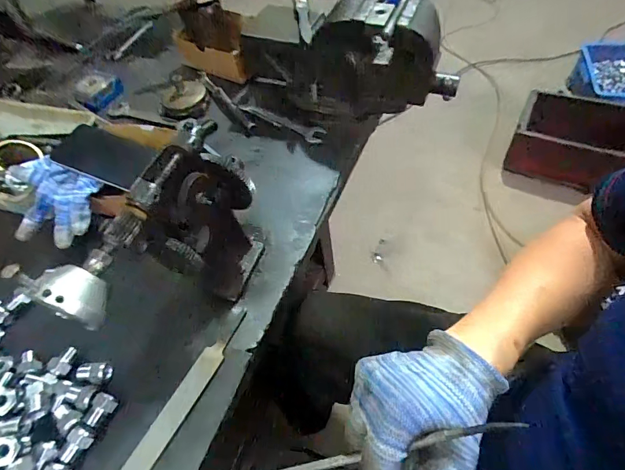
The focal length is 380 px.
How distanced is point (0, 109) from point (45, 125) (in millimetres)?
95

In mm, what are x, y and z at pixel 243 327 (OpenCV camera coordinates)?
(-76, 102, 424)

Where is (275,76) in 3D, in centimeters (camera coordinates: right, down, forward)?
(-6.2, -26.4, 64.3)

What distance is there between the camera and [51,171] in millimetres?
502

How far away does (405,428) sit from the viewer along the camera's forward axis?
224 millimetres

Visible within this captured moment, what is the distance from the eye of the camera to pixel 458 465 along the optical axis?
22.2 centimetres

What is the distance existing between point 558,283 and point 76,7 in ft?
3.332

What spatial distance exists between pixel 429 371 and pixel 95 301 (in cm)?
23.5

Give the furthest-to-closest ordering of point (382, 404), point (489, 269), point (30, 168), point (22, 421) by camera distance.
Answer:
point (489, 269) > point (30, 168) > point (22, 421) > point (382, 404)

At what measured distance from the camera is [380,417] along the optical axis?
231mm

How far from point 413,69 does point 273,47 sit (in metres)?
0.215

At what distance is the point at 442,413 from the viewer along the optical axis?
22.8cm

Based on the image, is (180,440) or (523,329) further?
(180,440)

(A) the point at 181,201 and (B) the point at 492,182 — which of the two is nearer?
(A) the point at 181,201

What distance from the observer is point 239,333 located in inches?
16.51

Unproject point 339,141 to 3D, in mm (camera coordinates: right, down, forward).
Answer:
(43, -148, 610)

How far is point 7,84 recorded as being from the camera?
0.715 metres

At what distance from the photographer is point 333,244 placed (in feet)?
3.855

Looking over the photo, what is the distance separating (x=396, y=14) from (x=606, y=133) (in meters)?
1.174

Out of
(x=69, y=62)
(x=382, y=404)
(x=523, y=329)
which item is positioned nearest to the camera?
(x=382, y=404)

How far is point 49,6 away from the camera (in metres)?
0.820

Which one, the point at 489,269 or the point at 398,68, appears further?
the point at 489,269

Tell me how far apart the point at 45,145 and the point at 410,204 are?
0.994m
